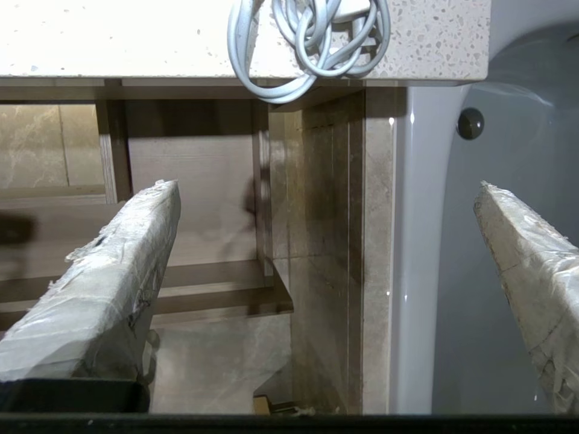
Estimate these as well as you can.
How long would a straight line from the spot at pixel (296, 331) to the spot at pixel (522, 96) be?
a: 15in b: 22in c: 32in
c: 32in
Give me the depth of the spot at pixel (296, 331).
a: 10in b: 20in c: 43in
c: 43in
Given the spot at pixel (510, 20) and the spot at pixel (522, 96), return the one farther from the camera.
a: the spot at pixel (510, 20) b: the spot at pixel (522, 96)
b: the spot at pixel (522, 96)
